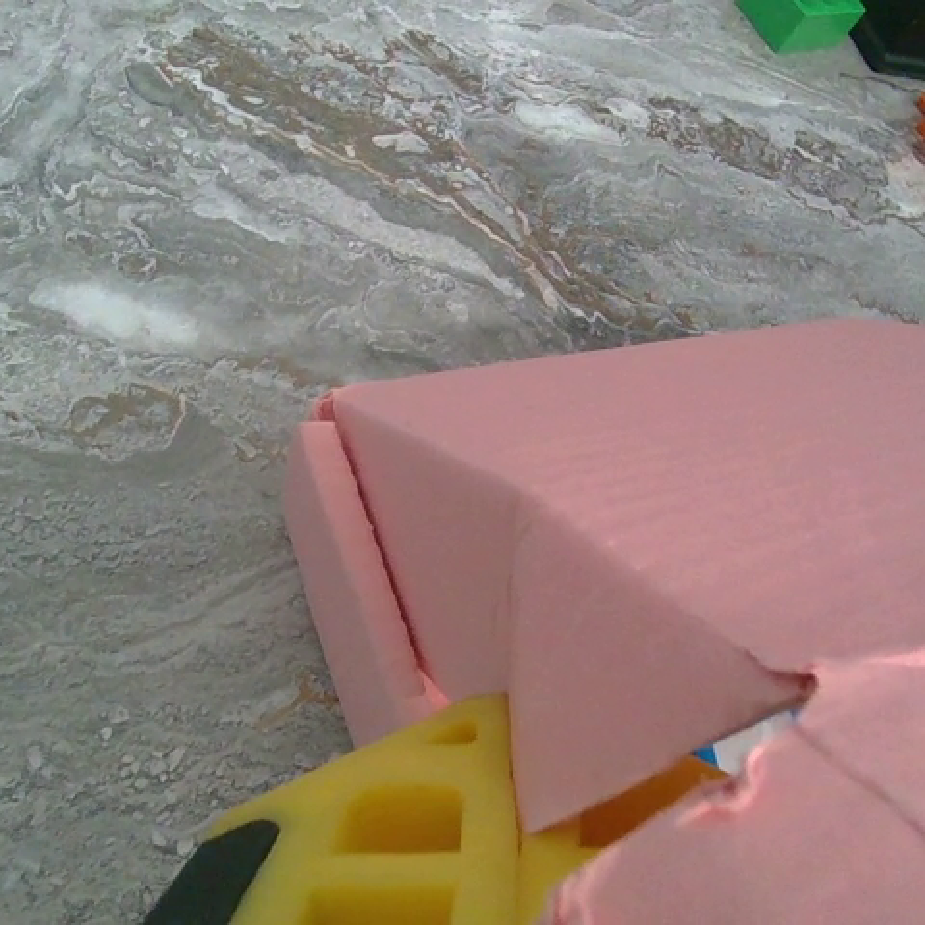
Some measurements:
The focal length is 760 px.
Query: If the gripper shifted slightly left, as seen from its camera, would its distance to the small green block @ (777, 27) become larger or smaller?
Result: larger
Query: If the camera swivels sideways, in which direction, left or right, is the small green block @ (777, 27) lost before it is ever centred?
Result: left
